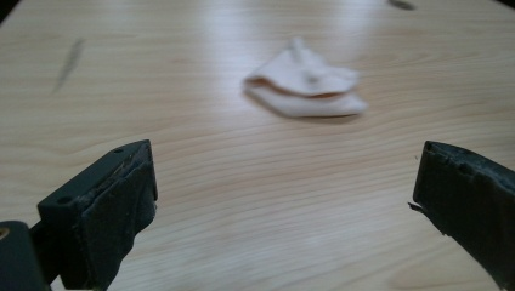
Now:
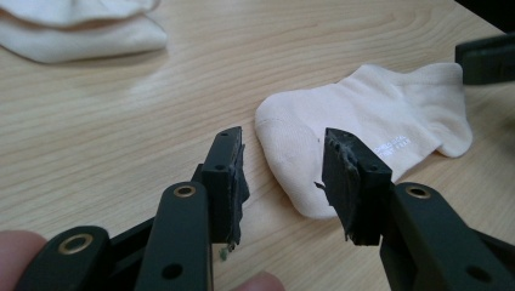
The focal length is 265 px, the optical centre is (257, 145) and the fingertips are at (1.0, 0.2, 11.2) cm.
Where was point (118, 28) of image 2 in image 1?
[340, 98]
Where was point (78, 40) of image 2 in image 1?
[313, 104]
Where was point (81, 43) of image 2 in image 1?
[315, 106]
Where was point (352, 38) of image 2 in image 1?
out of view
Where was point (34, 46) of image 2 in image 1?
[286, 106]
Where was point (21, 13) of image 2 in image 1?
[279, 85]
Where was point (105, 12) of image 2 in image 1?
[334, 88]
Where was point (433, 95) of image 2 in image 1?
out of view
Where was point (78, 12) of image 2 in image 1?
[318, 87]
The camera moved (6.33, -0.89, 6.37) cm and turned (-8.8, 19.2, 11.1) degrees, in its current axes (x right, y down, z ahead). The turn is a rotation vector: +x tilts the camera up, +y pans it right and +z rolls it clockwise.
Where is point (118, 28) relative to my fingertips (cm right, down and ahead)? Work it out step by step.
Same point in image 1: (340, 98)
Lens distortion: small
With the camera's turn undone = (340, 98) rotated by (8.8, -19.2, -11.1) degrees = (236, 50)
Disparity in x = 236 - 118 = 118 px
Pixels from centre = 236 - 257 = -21 px
Depth = (focal length * move right - pixels from centre * move ahead) / disparity = (265 * 6.33 - (-21) * 6.37) / 118 = (1677.45 - (-133.77)) / 118 = 1811.22 / 118 = 15.3 cm
Right of the camera ≈ -8.1 cm
Down from the camera ≈ -6.9 cm
From the fingertips = (right, down, depth) - fingertips = (-8.1, -6.9, 15.3) - (1.0, 0.2, 11.2) = (-9.1, -7.1, 4.1) cm
Between the fingers? no
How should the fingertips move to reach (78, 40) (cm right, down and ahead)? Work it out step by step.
Same point in image 1: (313, 104)
Lens distortion: small
With the camera's turn undone = (313, 104) rotated by (8.8, -19.2, -11.1) degrees = (211, 60)
Disparity in x = 211 - 78 = 133 px
Pixels from centre = 211 - 257 = -46 px
Depth = (focal length * move right - pixels from centre * move ahead) / disparity = (265 * 6.33 - (-46) * 6.37) / 133 = (1677.45 - (-293.02)) / 133 = 1970.47 / 133 = 14.8 cm
Right of the camera ≈ -10.2 cm
Down from the camera ≈ -6.0 cm
From the fingertips = (right, down, depth) - fingertips = (-10.2, -6.0, 14.8) - (1.0, 0.2, 11.2) = (-11.2, -6.2, 3.6) cm
Between the fingers? no
